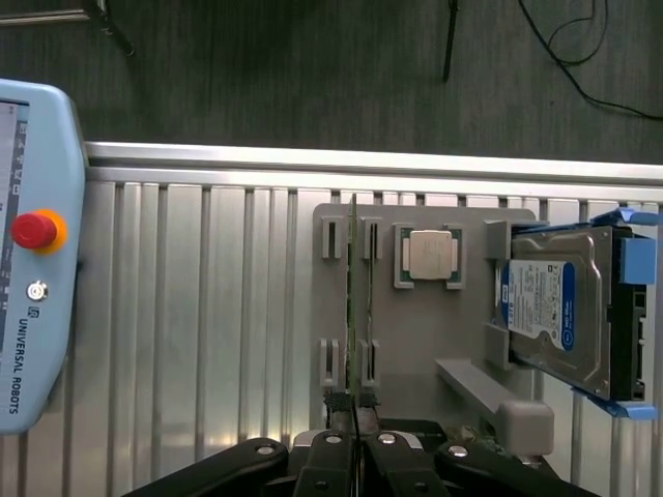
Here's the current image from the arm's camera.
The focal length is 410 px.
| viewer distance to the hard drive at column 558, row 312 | 10.8 inches |
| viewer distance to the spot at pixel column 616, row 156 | 49.9 inches |
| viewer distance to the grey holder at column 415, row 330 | 14.7 inches |
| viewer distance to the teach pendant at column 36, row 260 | 13.2 inches |
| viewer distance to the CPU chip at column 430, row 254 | 14.2 inches |
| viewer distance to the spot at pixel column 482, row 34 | 49.4 inches |
